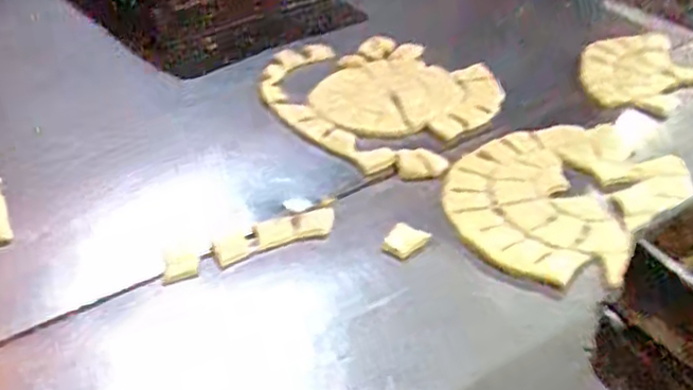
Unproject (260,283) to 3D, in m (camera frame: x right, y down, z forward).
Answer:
(-0.091, 0.093, 0.764)

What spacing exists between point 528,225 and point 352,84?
1.233ft

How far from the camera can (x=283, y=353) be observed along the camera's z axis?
67.9 cm

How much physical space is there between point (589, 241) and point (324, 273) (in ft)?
0.961

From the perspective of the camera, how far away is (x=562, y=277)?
75.4 centimetres

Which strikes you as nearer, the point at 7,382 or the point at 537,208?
the point at 7,382

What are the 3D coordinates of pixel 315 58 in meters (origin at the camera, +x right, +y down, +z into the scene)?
(-0.049, -0.213, 1.139)

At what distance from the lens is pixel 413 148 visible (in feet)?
3.158

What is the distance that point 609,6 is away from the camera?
1673 millimetres

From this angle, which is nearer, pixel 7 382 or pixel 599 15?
pixel 7 382

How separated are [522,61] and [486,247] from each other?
1072 millimetres

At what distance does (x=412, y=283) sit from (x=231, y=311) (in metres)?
0.187

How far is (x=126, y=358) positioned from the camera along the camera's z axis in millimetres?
661

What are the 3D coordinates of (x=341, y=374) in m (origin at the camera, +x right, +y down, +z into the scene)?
(-0.004, 0.166, 0.673)

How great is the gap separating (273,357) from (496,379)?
21.3 cm

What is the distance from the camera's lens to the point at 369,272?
767 millimetres

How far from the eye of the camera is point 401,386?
656 millimetres

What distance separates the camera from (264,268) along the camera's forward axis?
2.577ft

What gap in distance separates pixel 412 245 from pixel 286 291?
14.8 cm

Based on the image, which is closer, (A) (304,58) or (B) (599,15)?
(A) (304,58)

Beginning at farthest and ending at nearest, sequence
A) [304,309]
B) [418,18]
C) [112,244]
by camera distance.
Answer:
[418,18] → [112,244] → [304,309]

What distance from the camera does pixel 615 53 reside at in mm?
1210

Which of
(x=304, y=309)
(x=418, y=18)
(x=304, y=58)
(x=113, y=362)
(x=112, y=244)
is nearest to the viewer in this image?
(x=113, y=362)
